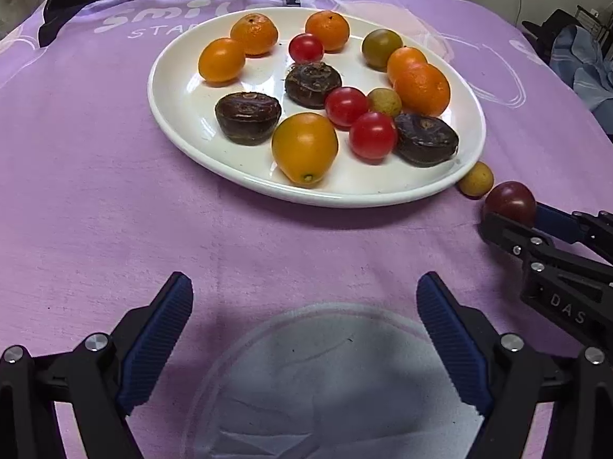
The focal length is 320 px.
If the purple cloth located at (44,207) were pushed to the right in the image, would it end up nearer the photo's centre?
yes
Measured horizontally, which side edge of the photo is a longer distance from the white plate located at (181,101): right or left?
right
